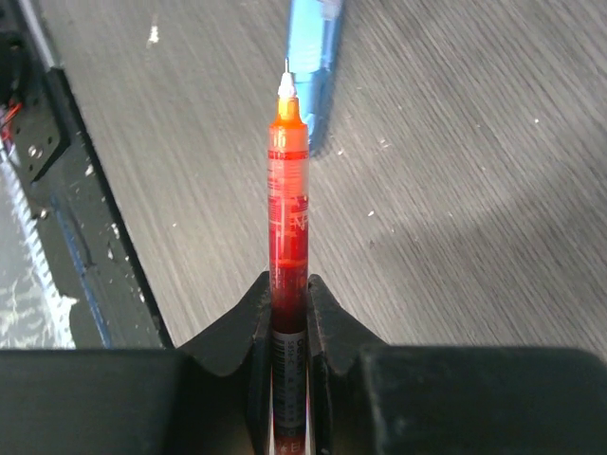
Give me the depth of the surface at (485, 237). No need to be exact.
17 centimeters

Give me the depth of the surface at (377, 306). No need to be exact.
20 centimeters

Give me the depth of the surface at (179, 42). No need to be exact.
26 centimeters

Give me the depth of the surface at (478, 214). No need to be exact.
17 centimeters

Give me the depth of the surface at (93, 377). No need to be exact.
3 centimeters

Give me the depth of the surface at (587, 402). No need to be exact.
3 centimeters

